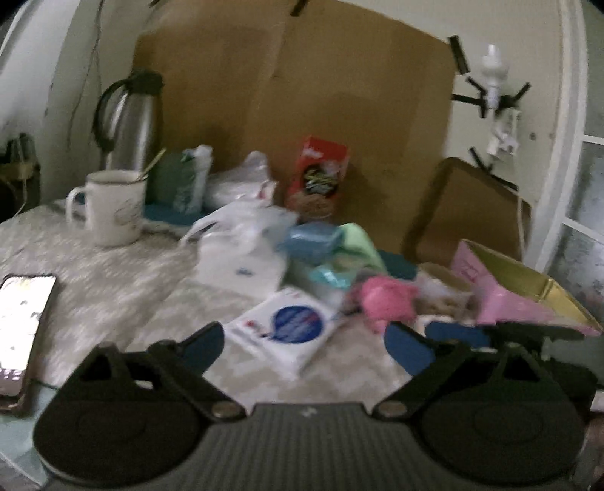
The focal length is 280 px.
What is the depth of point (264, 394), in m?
0.170
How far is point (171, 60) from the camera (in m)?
0.434
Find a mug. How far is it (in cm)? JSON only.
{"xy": [114, 193], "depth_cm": 25.5}
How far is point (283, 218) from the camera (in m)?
0.329
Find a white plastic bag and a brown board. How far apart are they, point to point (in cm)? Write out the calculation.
White plastic bag: at (248, 181), depth ≈ 49.8 cm
Brown board: at (255, 77), depth ≈ 47.5 cm
Gap across the image ≈ 22.1 cm
Depth gap = 49.8 - 47.5 = 2.3 cm
Total distance = √(gap across the image² + depth gap²) = √(22.1² + 2.3²) = 22.2 cm
